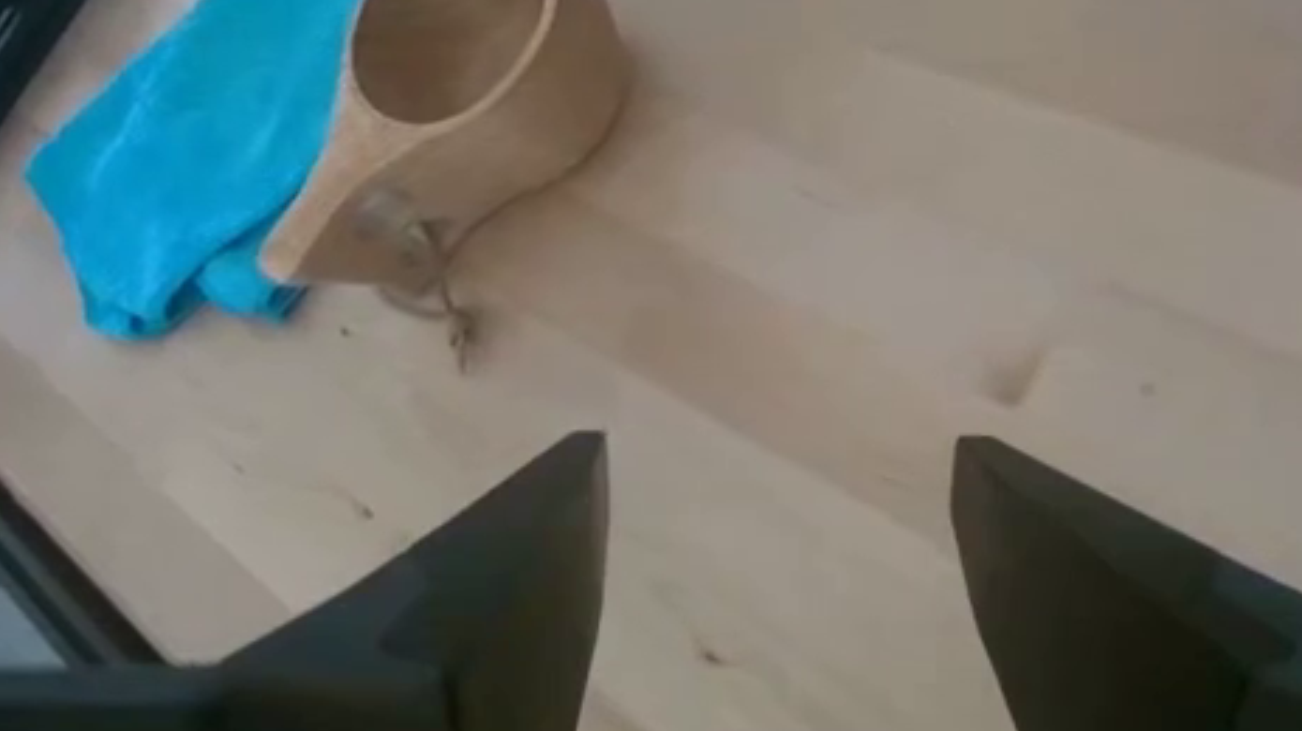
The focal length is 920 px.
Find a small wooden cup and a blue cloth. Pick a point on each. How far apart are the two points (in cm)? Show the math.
Small wooden cup: at (501, 96), depth ≈ 29.8 cm
Blue cloth: at (170, 170), depth ≈ 43.6 cm
Gap in the image plane ≈ 19.2 cm
Depth gap = 43.6 - 29.8 = 13.8 cm
Straight-line distance = √(gap in the image plane² + depth gap²) = √(19.2² + 13.8²) = 23.6 cm
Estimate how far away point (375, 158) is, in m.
0.309
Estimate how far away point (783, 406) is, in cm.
29.9
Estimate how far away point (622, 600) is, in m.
0.299
